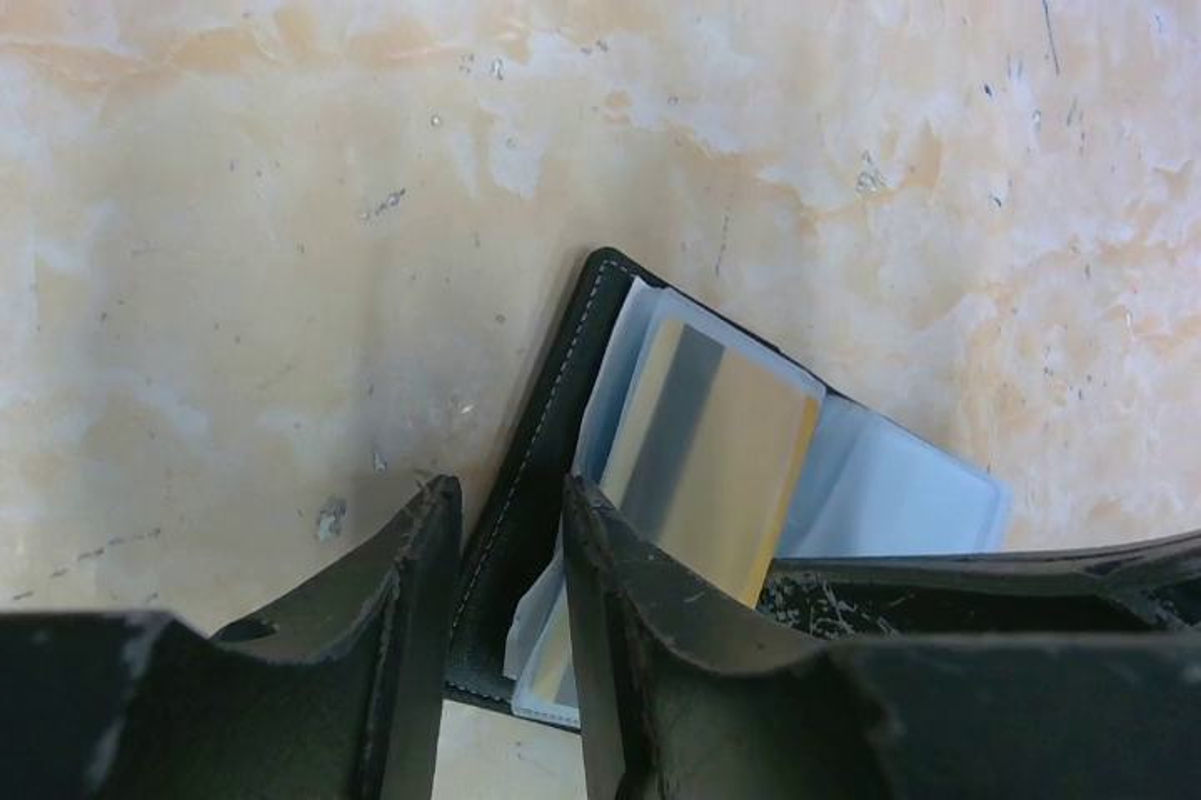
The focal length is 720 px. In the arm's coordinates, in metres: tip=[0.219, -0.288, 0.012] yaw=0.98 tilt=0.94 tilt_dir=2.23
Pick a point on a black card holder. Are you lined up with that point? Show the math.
Black card holder: pixel (516, 532)
Where the gripper would land if lowered straight down: (489, 488)
Offset right in the image ≈ 0.005 m
Offset up in the image ≈ -0.010 m
Image right, in the arm's axes = (cos(yaw), sin(yaw)) = (cos(0.98), sin(0.98)) = (0.557, 0.830)
Image up, in the arm's axes = (-sin(yaw), cos(yaw)) = (-0.830, 0.557)
Move = offset right × image right + offset up × image up = 0.005 × (0.557, 0.830) + (-0.010) × (-0.830, 0.557) = (0.011, -0.001) m
Goal = tip + move = (0.219, -0.288) + (0.011, -0.001) = (0.230, -0.289) m
Distance to move = √(0.011² + (-0.001)²) = 0.011 m
Lined up (within 0.02 m)? 0.011 < 0.02, so yes
